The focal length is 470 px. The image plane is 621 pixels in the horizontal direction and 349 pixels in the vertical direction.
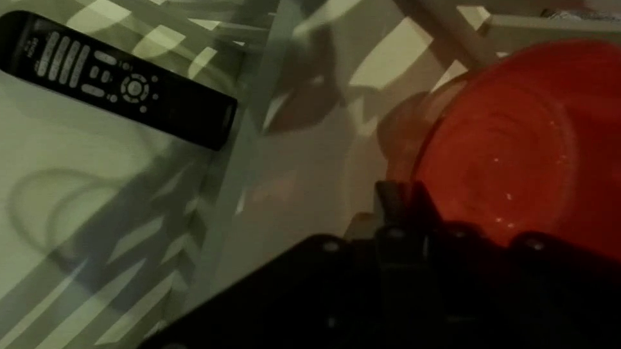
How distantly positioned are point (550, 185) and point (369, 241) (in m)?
0.12

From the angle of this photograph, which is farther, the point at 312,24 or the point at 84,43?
the point at 84,43

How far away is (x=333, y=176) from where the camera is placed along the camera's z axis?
208 millimetres

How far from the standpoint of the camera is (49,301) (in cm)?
45.3

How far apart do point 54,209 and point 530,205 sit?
1.298 ft

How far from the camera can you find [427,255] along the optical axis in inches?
4.77

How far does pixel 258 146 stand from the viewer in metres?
0.17

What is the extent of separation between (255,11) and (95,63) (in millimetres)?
153

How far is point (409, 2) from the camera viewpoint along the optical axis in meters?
0.21

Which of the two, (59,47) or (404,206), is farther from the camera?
(59,47)

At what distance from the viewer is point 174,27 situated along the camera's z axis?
0.46 metres

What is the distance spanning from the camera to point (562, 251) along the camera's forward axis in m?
0.12

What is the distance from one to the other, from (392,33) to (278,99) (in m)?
0.07

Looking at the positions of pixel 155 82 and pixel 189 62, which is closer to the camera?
pixel 155 82

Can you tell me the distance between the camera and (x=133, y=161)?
471mm

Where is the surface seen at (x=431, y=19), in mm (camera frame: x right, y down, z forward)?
(60, -77, 230)

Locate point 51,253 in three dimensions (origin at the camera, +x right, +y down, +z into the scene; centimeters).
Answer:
(-23.9, 7.3, 44.1)

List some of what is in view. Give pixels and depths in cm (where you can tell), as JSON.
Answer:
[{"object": "orange bowl", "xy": [552, 160]}, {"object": "remote", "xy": [115, 77], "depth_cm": 40.5}]
